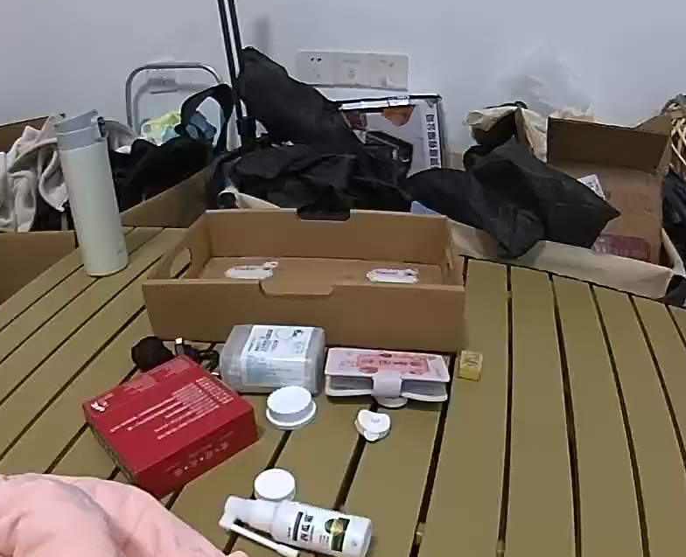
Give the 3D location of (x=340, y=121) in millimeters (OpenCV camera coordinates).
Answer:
(2, -326, 1082)

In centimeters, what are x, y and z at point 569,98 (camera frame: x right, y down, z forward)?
(49.7, -42.2, 107.8)

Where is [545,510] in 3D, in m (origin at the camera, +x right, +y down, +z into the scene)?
(0.155, 0.161, 0.352)

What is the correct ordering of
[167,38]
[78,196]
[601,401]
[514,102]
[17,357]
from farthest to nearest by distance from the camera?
1. [167,38]
2. [514,102]
3. [78,196]
4. [17,357]
5. [601,401]

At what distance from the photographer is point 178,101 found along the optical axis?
4.387ft

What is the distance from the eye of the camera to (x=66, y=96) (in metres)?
1.395

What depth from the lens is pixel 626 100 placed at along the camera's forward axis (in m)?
1.042

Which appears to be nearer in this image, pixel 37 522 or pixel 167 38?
pixel 37 522

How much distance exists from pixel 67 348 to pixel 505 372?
0.461 meters

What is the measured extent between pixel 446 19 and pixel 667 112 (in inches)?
20.12

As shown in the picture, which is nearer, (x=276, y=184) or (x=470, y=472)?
(x=470, y=472)

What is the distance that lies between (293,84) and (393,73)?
0.268 m

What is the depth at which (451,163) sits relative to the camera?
1.209 m

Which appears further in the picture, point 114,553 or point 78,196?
point 78,196

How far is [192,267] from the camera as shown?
655 millimetres

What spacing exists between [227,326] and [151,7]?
1.125 meters

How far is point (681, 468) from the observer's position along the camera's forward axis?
0.390 metres

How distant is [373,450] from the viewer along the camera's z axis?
0.403 metres

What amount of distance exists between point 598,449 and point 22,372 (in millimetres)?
572

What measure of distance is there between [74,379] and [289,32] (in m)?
1.023

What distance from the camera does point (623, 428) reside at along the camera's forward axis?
0.436 meters

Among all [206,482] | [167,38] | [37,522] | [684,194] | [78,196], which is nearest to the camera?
[37,522]

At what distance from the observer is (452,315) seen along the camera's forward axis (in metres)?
0.503
